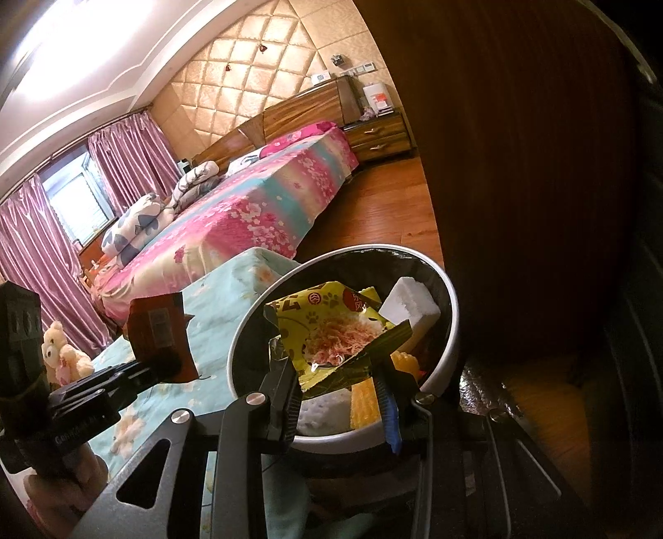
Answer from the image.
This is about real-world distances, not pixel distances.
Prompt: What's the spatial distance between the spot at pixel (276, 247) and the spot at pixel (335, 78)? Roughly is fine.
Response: about 1.7 m

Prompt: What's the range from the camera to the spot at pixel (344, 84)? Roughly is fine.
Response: about 1.6 m

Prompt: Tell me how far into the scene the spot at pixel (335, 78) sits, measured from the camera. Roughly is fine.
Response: about 1.6 m

